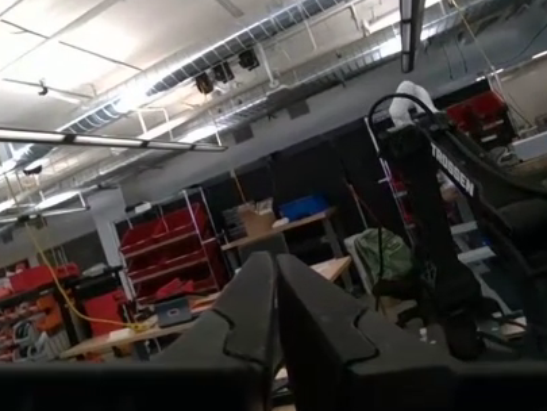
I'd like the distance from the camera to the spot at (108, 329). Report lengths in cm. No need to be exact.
~272 centimeters.

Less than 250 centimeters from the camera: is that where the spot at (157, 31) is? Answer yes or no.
No.

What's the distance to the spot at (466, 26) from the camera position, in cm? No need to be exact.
~497 centimeters.

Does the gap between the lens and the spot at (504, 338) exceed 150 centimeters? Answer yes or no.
No.

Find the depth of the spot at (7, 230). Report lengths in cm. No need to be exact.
~491 centimeters.

